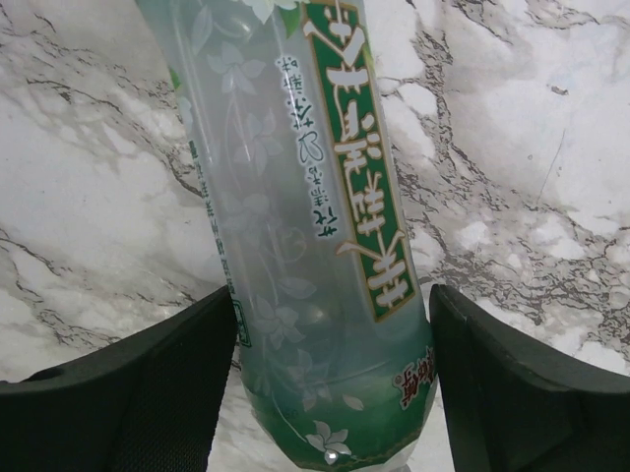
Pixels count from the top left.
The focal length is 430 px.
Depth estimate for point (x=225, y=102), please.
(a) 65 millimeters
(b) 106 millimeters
(b)
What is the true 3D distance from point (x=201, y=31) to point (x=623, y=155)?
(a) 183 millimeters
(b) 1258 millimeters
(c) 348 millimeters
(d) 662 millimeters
(a)
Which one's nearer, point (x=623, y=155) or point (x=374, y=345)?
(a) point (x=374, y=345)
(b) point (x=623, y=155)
(a)
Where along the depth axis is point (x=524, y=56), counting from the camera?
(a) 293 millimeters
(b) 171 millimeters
(b)
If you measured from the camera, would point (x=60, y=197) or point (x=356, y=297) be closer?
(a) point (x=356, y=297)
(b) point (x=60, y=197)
(a)
